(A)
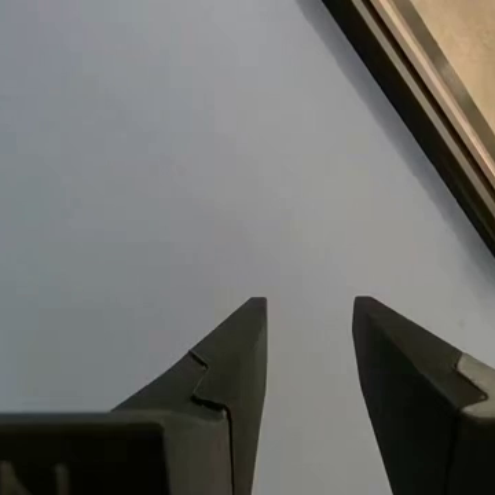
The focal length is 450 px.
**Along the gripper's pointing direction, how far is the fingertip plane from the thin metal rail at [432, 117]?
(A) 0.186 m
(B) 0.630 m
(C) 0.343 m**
(A)

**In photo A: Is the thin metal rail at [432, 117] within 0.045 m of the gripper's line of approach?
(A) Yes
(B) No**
(B)

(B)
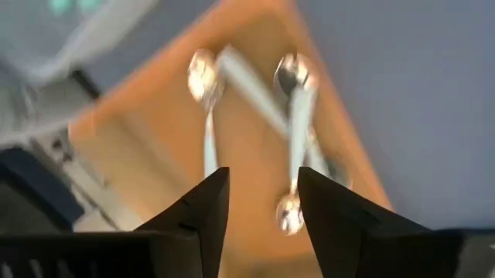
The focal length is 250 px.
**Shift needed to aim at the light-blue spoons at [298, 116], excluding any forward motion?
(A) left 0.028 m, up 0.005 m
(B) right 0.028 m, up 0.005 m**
(B)

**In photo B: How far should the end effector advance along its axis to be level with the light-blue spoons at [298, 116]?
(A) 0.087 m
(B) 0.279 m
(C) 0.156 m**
(A)

